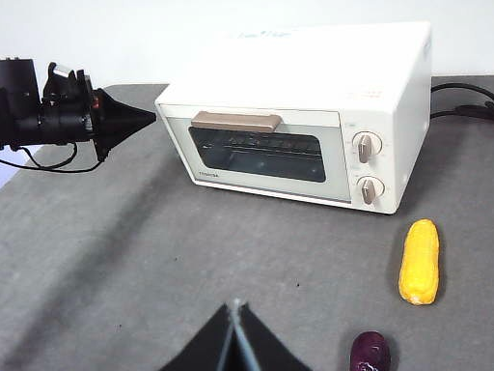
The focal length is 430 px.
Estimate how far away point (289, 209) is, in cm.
72.3
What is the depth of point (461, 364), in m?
0.492
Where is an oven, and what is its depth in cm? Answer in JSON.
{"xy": [308, 116], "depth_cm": 55.5}
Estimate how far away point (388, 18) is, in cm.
80.6
